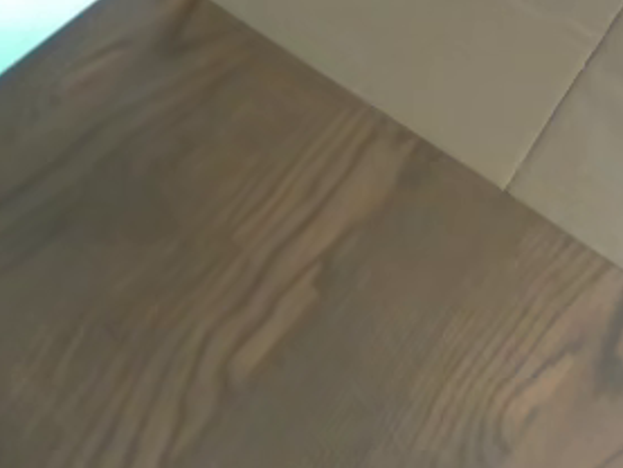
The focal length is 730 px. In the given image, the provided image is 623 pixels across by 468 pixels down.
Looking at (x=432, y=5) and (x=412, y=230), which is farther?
(x=412, y=230)

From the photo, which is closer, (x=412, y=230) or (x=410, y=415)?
(x=410, y=415)

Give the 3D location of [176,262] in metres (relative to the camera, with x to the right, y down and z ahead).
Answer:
(-0.110, 0.023, 0.579)

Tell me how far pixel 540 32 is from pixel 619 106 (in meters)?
0.071

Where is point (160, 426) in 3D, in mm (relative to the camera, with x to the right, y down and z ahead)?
(-110, 140, 513)

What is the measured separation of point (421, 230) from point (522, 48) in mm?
164

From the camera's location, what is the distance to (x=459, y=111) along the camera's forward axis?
0.607 meters

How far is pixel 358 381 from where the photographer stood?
549 millimetres

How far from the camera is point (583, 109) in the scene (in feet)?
1.734

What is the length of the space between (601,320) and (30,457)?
1.463ft

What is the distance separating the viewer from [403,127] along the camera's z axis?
66.6 cm

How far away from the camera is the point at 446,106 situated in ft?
2.017

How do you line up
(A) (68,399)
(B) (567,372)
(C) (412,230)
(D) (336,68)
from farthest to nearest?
(D) (336,68), (C) (412,230), (B) (567,372), (A) (68,399)

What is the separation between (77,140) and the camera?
2.046ft

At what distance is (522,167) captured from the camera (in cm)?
60.7

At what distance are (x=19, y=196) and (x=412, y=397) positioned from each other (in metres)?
0.356

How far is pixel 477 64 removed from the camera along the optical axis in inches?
22.08

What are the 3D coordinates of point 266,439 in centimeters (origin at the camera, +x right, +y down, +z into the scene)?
(-3.3, 14.9, 51.9)

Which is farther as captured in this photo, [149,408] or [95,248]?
[95,248]

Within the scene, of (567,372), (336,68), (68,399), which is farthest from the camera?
(336,68)

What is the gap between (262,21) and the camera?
69.1cm

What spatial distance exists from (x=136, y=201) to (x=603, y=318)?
38.5cm

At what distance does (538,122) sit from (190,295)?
290 mm
